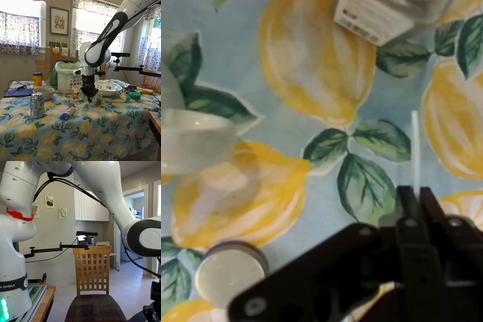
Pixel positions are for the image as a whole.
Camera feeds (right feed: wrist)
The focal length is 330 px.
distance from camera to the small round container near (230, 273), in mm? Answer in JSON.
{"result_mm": 205}
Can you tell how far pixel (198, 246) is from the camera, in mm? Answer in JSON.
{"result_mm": 210}
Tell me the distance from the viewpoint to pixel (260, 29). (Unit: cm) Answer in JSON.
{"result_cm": 18.3}
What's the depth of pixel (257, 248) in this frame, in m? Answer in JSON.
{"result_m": 0.213}
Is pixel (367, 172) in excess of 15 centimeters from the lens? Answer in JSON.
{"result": true}
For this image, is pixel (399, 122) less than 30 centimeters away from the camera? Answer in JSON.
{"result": true}
